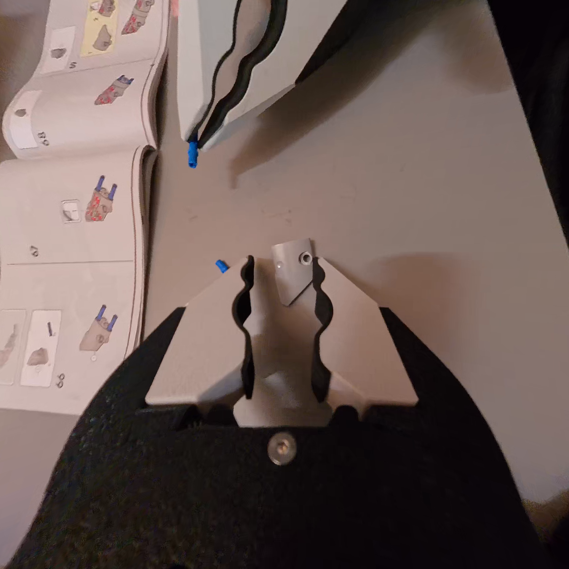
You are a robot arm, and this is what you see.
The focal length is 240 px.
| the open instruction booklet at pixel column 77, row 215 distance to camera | 17.4 centimeters |
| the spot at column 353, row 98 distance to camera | 16.9 centimeters |
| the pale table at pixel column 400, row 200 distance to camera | 15.3 centimeters |
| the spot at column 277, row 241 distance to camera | 16.1 centimeters |
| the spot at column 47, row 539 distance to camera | 4.1 centimeters |
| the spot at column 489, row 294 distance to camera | 13.7 centimeters |
